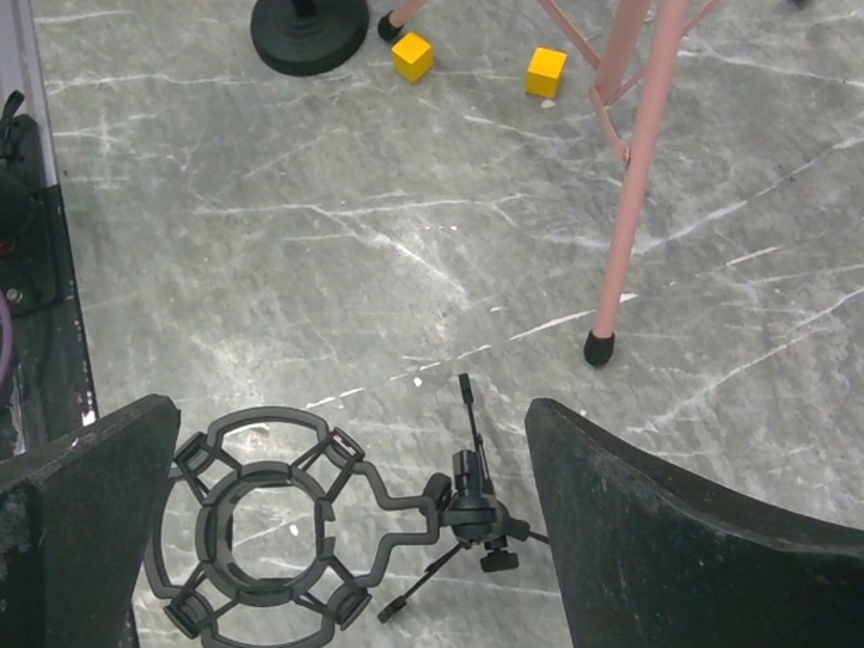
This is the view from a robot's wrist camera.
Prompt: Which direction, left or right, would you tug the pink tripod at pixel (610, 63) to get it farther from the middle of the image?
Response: right

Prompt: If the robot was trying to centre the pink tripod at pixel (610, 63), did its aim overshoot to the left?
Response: yes

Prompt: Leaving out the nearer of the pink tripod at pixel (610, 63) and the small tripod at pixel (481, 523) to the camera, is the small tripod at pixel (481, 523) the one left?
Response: no

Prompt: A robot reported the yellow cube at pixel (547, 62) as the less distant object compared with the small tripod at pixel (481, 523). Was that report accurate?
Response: no

